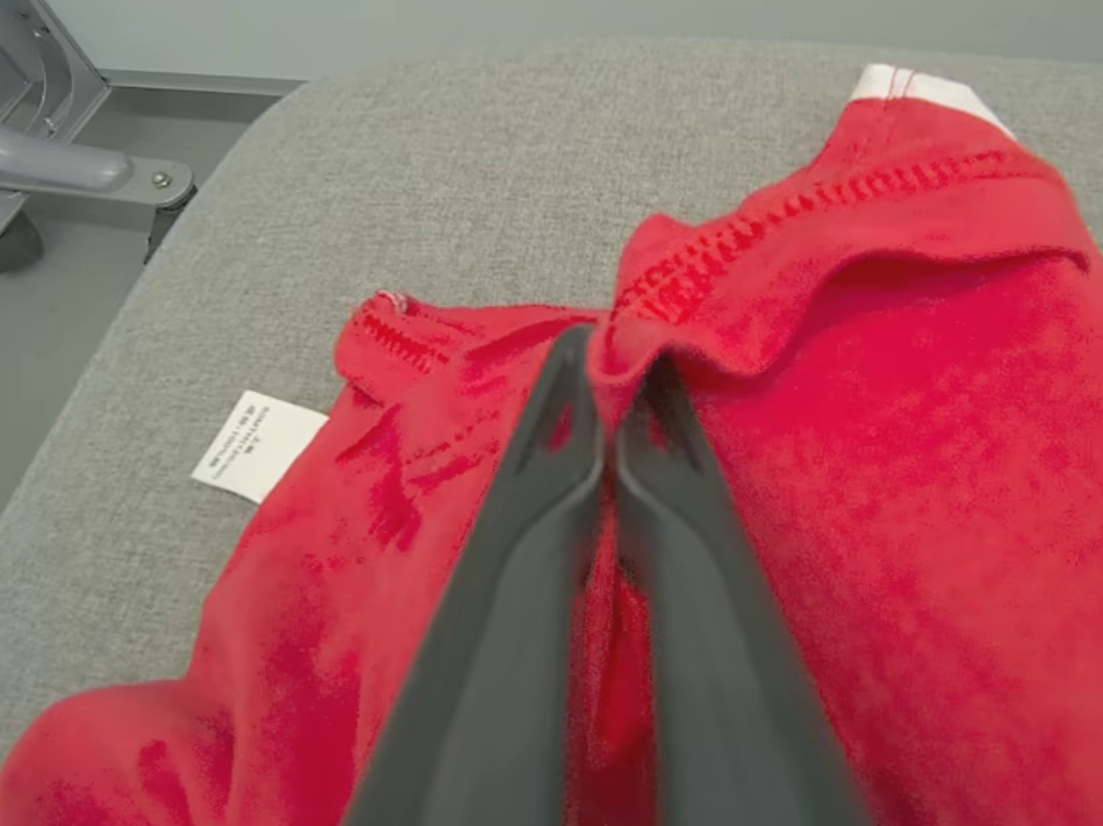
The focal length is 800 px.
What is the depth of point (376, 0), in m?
0.630
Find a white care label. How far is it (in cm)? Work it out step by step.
Position in the image: (254, 444)
Edges: (229, 491), (287, 402)
Span in the image = √((287 - 229)² + (491 - 402)²) = 106 px
Physical span ≈ 2.5 cm
Depth = focal length · physical span / span in the image = 800 · 2.5 / 106 = 18.9 cm
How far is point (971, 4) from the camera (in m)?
0.528
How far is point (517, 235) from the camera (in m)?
0.228
